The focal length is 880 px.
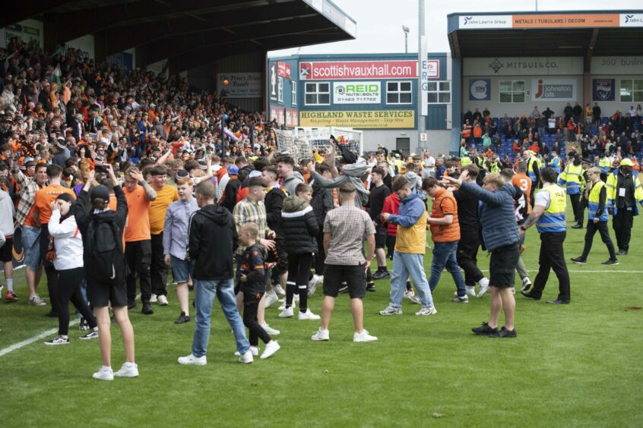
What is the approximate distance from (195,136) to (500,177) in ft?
67.8

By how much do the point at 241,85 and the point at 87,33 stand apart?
13572 millimetres

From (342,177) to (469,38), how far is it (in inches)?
1570

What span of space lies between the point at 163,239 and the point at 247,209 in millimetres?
1966

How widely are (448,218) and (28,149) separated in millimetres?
9349

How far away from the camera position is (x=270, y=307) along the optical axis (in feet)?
37.6

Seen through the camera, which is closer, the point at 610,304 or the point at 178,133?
the point at 610,304

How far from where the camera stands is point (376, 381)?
767 cm

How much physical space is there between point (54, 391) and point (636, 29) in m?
46.2

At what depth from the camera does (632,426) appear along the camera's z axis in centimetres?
636

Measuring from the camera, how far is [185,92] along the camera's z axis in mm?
35969

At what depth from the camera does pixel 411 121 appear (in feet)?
178

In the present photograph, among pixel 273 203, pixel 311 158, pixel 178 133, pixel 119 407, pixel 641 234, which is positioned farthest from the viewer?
pixel 178 133

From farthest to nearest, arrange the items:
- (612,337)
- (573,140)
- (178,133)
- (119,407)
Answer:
(573,140), (178,133), (612,337), (119,407)

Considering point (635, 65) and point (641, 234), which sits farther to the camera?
point (635, 65)

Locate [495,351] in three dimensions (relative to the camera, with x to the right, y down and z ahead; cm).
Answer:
(174, 138, 884)

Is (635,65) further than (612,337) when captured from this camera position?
Yes

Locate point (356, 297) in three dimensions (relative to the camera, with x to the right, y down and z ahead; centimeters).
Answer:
(36, 87, 919)

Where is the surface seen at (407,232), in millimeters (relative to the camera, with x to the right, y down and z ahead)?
(1039, 226, 10742)

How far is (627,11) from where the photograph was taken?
46.7 metres

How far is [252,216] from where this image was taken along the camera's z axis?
9562 mm

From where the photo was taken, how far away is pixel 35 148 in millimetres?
16891

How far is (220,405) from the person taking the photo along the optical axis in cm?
696
